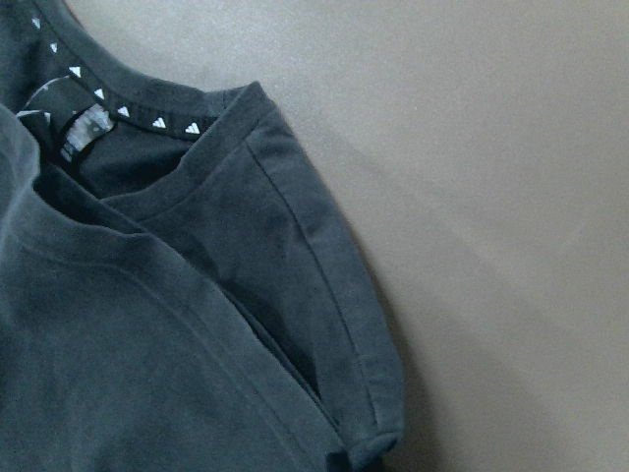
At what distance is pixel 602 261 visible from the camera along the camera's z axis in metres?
0.171

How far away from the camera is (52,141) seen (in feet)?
0.734

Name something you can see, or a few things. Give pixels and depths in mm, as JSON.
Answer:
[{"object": "sleeve", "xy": [324, 324], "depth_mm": 181}]

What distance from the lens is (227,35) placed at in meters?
0.213

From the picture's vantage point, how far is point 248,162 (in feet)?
0.658

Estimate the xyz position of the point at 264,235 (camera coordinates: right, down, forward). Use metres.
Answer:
(-0.022, 0.000, 0.198)

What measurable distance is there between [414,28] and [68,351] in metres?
0.206

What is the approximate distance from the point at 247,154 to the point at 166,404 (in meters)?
0.111

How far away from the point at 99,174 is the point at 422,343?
166 mm

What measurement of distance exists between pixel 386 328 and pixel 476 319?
0.117 ft

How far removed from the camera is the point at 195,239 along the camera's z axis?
207 mm

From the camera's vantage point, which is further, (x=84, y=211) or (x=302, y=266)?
(x=84, y=211)

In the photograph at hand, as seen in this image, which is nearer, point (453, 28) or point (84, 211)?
point (453, 28)

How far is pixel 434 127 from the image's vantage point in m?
0.189

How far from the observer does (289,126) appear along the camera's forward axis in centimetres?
20.3

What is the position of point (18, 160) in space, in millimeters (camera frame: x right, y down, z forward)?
(-140, -35, 214)

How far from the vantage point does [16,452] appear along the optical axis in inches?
7.92
